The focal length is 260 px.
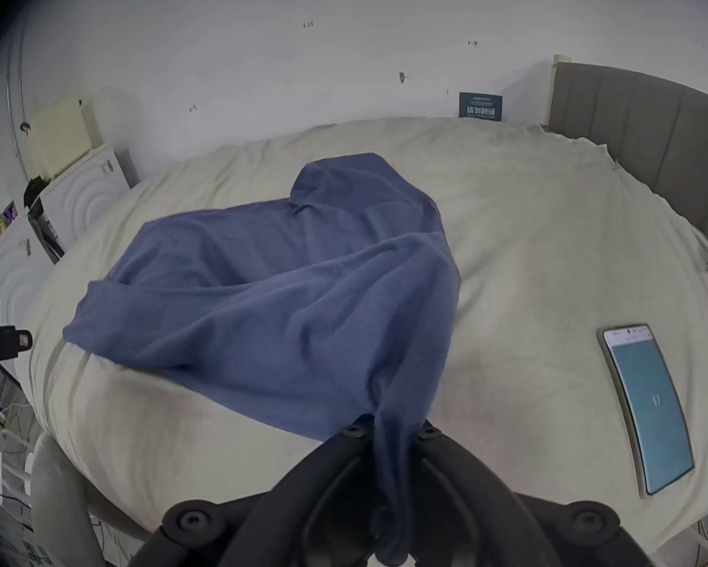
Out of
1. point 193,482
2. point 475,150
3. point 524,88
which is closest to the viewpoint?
point 193,482

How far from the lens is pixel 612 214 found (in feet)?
0.852

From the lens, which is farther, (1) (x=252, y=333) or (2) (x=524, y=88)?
(2) (x=524, y=88)

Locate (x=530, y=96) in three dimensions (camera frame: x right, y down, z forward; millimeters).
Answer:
(661, -773, 721)

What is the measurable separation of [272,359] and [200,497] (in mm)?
135

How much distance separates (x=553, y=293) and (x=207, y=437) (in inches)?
13.40

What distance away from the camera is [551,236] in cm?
25.7

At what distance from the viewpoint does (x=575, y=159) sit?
1.329 feet

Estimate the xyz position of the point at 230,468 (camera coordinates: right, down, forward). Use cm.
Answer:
(-9.8, 13.5, 15.5)

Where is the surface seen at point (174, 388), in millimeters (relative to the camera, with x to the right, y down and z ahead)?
(-180, 97, 210)

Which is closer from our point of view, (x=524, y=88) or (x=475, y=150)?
(x=475, y=150)

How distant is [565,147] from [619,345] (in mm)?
587

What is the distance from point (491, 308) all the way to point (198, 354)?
0.258 m

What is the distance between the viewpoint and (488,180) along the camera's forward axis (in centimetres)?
37.3

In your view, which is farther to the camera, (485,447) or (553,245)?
(553,245)

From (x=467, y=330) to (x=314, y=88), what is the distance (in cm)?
111.0

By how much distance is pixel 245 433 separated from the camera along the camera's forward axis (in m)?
0.173

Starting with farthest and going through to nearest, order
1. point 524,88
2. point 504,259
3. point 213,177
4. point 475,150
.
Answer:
1. point 524,88
2. point 213,177
3. point 475,150
4. point 504,259

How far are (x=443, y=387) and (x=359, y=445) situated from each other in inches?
4.70

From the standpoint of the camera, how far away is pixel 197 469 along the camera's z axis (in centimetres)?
15.5

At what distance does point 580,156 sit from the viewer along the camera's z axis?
0.410 meters

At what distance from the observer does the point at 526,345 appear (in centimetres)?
18.2

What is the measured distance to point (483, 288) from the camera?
0.744 ft
